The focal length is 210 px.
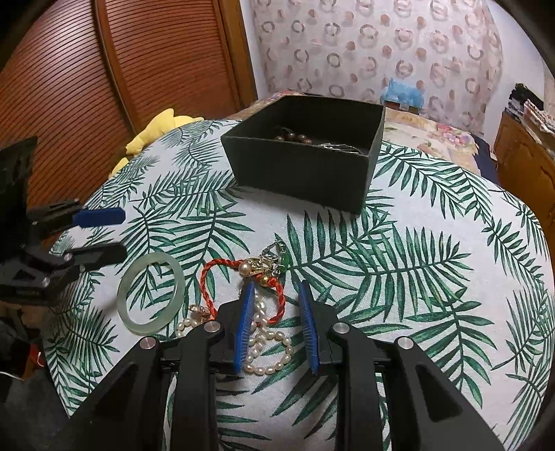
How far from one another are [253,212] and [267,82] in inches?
92.78

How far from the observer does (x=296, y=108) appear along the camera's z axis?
23.5 centimetres

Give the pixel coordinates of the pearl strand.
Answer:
(269, 350)

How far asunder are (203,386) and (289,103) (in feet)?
0.926

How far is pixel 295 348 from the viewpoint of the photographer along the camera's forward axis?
4.42 inches

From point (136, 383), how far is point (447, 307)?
17.1cm

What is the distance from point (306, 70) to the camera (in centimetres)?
159.6

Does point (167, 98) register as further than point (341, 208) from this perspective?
Yes

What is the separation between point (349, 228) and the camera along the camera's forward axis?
6.28 inches

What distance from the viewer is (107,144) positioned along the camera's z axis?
651 millimetres

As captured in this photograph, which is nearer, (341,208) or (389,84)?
(341,208)

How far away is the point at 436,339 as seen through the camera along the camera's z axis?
9.4 cm

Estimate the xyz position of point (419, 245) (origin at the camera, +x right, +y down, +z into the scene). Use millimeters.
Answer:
(111, 8, 138)

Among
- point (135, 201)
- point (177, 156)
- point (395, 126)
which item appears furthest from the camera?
point (395, 126)

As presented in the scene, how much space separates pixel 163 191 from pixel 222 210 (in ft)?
0.338

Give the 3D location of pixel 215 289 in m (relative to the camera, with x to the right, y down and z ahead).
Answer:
(-0.043, 0.040, 0.145)

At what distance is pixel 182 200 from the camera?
0.715 feet

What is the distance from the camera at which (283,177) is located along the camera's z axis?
176 millimetres
